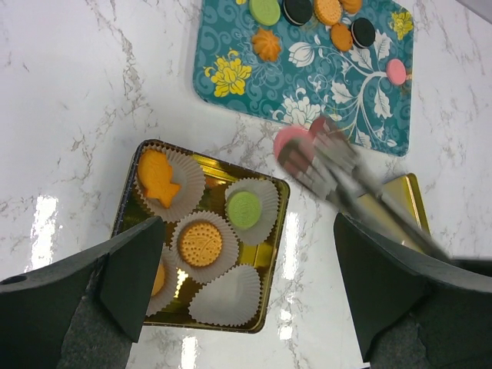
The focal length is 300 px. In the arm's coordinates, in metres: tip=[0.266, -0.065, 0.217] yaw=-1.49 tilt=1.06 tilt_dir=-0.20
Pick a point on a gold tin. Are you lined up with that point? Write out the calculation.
Gold tin: pixel (221, 173)
Where the gripper would land, going straight down: (171, 221)
Offset right in the picture: about 0.052 m
Offset up in the picture: about 0.052 m
Picture right, in the arm's axes = (cos(yaw), sin(yaw)) = (cos(-1.49), sin(-1.49)) = (0.081, -0.997)
Picture up, in the arm's axes = (-sin(yaw), cos(yaw)) = (0.997, 0.081)
Move = offset right * picture right + offset up * picture up = 0.052 * (0.081, -0.997) + 0.052 * (0.997, 0.081) = (0.056, -0.048) m
Goal = tip + move = (0.266, -0.065) + (0.056, -0.048) = (0.322, -0.113) m
Length of the move = sqrt(0.056^2 + (-0.048)^2) = 0.074 m
Lined up (within 0.02 m)? 0.074 >= 0.02, so no
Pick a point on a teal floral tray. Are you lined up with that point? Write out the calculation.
Teal floral tray: pixel (313, 80)
Where the gripper would land, going straight down: (171, 221)
Offset right in the picture: about 0.200 m
Offset up in the picture: about 0.200 m
Picture right, in the arm's axes = (cos(yaw), sin(yaw)) = (cos(-1.49), sin(-1.49)) = (0.081, -0.997)
Picture up, in the arm's axes = (-sin(yaw), cos(yaw)) = (0.997, 0.081)
Move = offset right * picture right + offset up * picture up = 0.200 * (0.081, -0.997) + 0.200 * (0.997, 0.081) = (0.216, -0.183) m
Goal = tip + move = (0.266, -0.065) + (0.216, -0.183) = (0.482, -0.248) m
Length of the move = sqrt(0.216^2 + (-0.183)^2) = 0.283 m
Lined up (within 0.02 m)? 0.283 >= 0.02, so no
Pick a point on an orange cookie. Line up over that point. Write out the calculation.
Orange cookie: pixel (340, 34)
Where the gripper would land, going straight down: (171, 221)
Offset right in the picture: about 0.248 m
Offset up in the picture: about 0.279 m
Picture right, in the arm's axes = (cos(yaw), sin(yaw)) = (cos(-1.49), sin(-1.49)) = (0.081, -0.997)
Picture up, in the arm's axes = (-sin(yaw), cos(yaw)) = (0.997, 0.081)
Move = offset right * picture right + offset up * picture up = 0.248 * (0.081, -0.997) + 0.279 * (0.997, 0.081) = (0.298, -0.225) m
Goal = tip + move = (0.266, -0.065) + (0.298, -0.225) = (0.564, -0.290) m
Length of the move = sqrt(0.298^2 + (-0.225)^2) = 0.373 m
Already lined up (within 0.02 m)? 0.373 >= 0.02, so no
